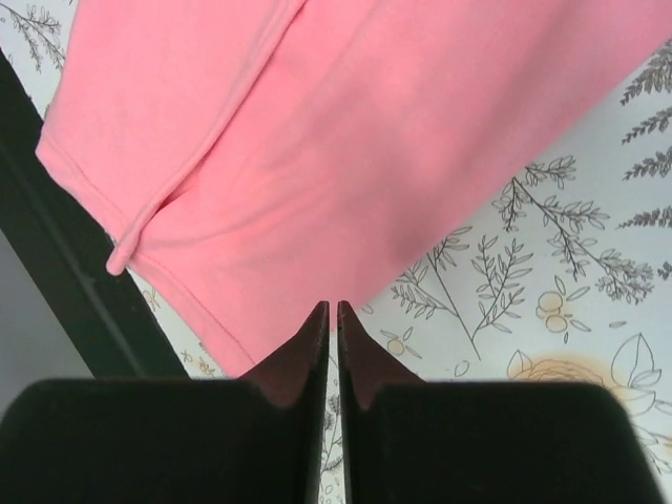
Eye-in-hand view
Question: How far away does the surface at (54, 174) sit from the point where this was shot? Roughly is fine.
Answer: 27 centimetres.

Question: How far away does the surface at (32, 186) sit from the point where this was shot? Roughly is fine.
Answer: 30 centimetres.

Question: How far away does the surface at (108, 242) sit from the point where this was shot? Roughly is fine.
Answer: 28 centimetres.

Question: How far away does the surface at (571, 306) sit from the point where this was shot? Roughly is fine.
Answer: 17 centimetres.

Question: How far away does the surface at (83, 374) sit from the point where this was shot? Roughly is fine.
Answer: 37 centimetres.

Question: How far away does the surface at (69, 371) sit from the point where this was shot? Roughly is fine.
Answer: 38 centimetres.

